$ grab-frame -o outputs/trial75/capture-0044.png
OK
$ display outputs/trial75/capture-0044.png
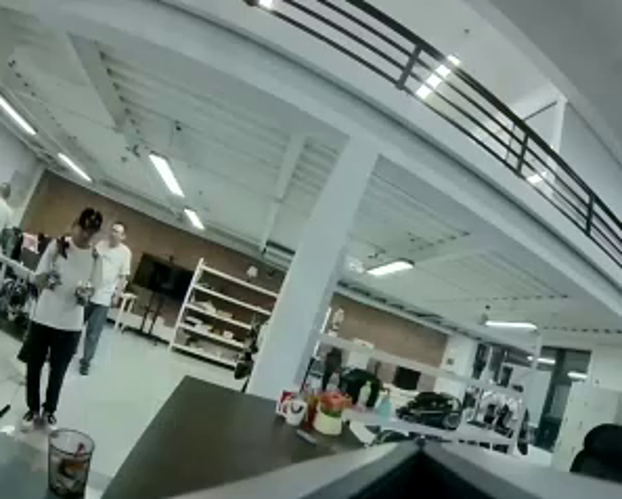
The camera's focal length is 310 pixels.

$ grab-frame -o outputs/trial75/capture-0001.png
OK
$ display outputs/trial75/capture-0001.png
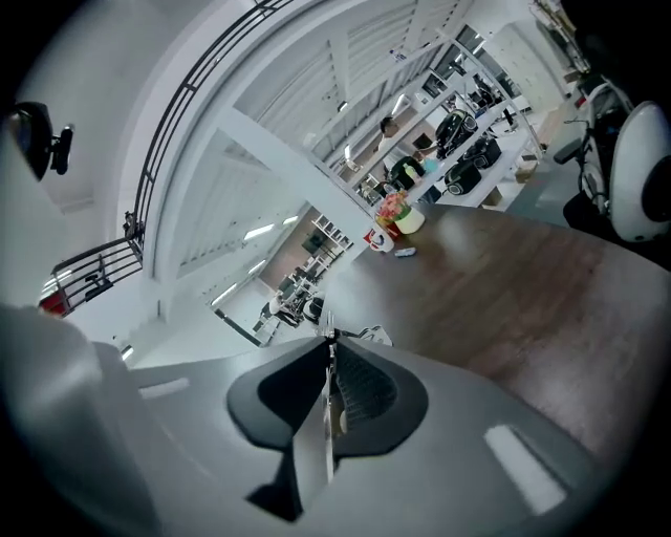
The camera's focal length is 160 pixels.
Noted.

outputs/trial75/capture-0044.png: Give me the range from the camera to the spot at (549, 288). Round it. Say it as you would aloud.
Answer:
three hundred thirteen centimetres
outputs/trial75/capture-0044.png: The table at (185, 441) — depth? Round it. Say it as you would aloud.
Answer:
eighty centimetres
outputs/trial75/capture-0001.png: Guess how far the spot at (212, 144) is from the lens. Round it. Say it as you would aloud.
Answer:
ninety-three centimetres
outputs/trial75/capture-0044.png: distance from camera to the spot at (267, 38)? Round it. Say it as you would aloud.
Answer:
one hundred seventy-six centimetres
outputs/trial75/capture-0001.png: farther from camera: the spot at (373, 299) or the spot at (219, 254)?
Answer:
the spot at (219, 254)
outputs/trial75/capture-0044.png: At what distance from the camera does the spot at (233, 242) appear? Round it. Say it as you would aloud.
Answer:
five hundred ninety-five centimetres
